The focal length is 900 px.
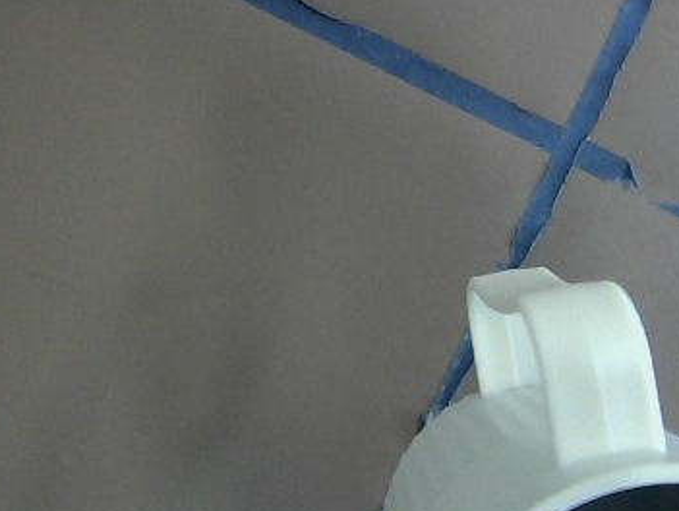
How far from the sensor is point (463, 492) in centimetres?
18.9

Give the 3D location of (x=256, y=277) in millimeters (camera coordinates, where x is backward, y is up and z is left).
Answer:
(-309, -8, 28)

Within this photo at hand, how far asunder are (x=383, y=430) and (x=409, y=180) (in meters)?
0.091

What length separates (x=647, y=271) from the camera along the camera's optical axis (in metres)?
0.328

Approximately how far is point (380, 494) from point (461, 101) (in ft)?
0.474

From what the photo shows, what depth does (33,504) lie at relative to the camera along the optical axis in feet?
1.036

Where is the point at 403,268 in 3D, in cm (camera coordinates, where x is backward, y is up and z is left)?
(-31.5, -0.4, -2.2)

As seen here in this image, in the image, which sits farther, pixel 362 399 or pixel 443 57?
pixel 362 399

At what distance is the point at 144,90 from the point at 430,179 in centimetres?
10.1

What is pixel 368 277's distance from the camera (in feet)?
1.031

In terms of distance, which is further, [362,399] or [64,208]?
[362,399]

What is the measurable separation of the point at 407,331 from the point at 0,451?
0.144 meters

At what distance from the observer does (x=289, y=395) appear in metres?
0.320

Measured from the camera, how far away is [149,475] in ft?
1.046

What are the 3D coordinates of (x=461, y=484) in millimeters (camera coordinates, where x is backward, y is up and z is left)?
(-192, -48, -26)

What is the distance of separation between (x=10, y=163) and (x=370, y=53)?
0.403 ft

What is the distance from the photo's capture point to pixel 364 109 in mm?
302

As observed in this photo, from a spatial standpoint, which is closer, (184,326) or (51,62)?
(51,62)

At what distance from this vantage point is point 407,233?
0.313 metres

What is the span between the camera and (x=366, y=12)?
11.61 inches
